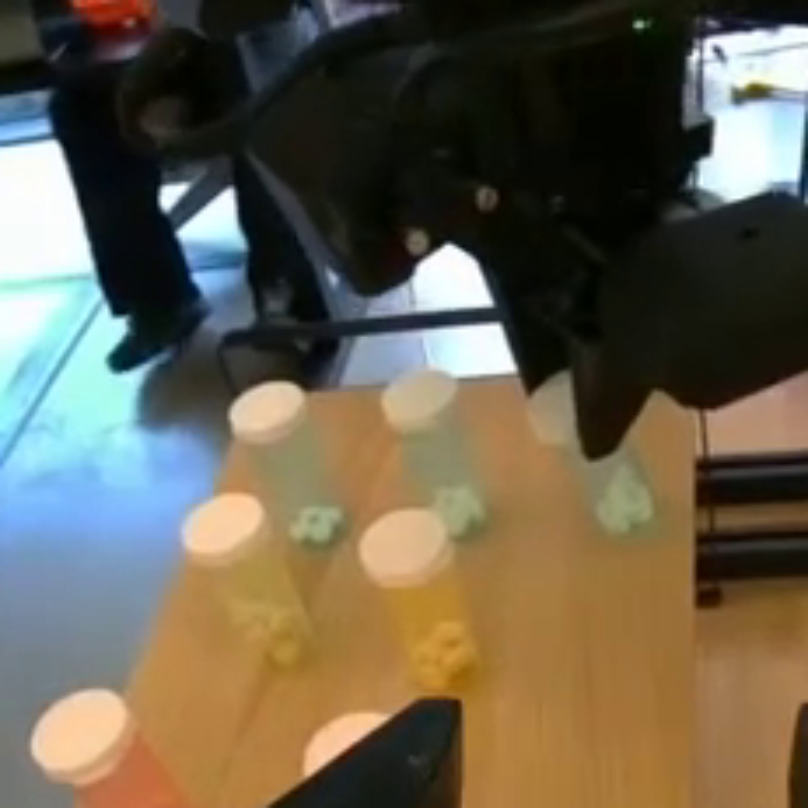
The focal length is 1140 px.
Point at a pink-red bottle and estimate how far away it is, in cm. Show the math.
Position in the image: (89, 750)
Edge pixels: (86, 806), (159, 759)
Apparent size = √((159 − 86)² + (806 − 759)²) = 87 px
Physical size ≈ 2.4 cm
Distance from the camera = focal length × physical size / apparent size = 1140 × 2.4 / 87 = 31.4 cm
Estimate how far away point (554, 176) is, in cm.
28.3
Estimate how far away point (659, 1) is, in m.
0.261
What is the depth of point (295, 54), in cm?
28.5
